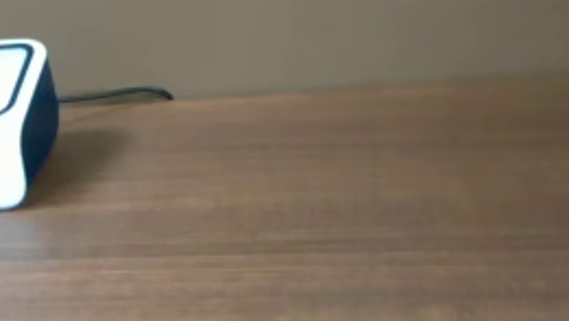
The camera sees the point at 382,295 at a depth of 15.5in.
From where the picture was taken, the point at 199,195 is about 19.5in away.
Seen from the camera, the point at 103,62 lies further off than the point at 293,217 by about 6.5in.
Relative to the camera, the point at 430,86 sits at a depth of 24.6in.
Along the camera's viewing axis, the point at 539,256 is 16.3in out.
